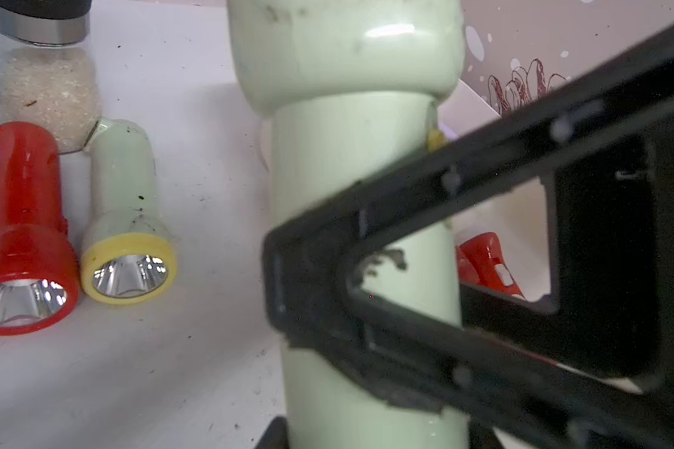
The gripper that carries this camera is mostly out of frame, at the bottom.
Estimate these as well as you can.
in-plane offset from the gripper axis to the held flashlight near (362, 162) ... 0.00 meters to the left and 0.07 meters up
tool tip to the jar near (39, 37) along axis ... 0.19 meters
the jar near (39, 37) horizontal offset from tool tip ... 0.19 meters to the left
